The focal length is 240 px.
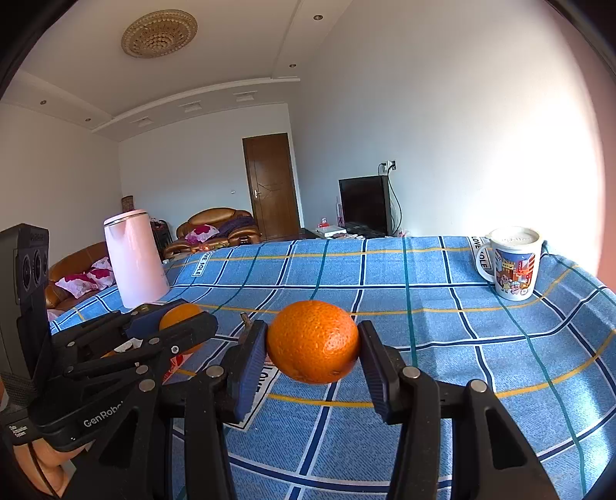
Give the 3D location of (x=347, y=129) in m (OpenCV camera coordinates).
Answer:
(0.372, -1.370, 2.094)

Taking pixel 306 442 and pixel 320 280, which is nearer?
pixel 306 442

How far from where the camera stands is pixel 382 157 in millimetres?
1690

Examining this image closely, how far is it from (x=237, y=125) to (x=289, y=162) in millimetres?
1285

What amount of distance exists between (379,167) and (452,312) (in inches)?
65.84

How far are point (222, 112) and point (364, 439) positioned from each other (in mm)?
4906

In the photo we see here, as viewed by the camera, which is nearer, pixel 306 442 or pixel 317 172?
pixel 306 442

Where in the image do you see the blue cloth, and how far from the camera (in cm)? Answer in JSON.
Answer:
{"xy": [443, 308], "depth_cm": 29.2}

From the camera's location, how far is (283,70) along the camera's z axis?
2.59m

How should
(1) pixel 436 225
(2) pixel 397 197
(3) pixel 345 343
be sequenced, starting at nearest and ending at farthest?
(3) pixel 345 343 → (1) pixel 436 225 → (2) pixel 397 197

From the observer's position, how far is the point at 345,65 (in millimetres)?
1678

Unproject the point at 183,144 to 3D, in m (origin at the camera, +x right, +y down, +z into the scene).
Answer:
(-2.393, -2.253, 3.536)

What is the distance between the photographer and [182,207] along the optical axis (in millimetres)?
3838

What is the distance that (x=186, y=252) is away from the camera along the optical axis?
3.11 metres

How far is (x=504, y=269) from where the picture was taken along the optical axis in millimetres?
265

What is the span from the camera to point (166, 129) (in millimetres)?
3333

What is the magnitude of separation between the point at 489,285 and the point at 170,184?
4.69 m

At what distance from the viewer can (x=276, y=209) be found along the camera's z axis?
4494mm
